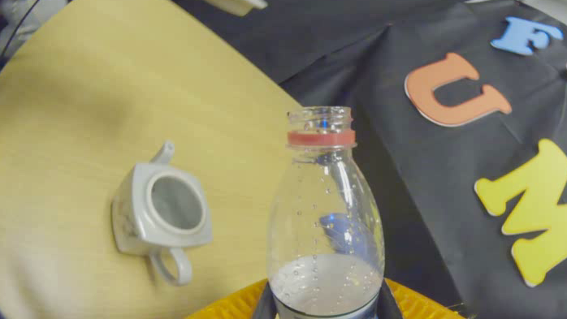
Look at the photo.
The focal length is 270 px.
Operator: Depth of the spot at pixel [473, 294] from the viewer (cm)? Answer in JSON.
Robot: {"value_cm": 43.4}
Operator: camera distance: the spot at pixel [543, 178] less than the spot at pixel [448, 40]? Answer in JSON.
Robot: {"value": true}
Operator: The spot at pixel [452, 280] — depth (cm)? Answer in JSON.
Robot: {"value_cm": 48.7}
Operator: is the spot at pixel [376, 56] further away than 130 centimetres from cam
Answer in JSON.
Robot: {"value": false}
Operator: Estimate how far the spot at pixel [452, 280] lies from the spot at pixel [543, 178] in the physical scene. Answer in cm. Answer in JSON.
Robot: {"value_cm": 39.2}
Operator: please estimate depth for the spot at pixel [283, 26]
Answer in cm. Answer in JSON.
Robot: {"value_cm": 85.3}
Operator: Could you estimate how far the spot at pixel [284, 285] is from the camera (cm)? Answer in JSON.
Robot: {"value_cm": 10.4}
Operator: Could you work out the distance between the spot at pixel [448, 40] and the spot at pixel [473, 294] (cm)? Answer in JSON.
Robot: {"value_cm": 85.6}
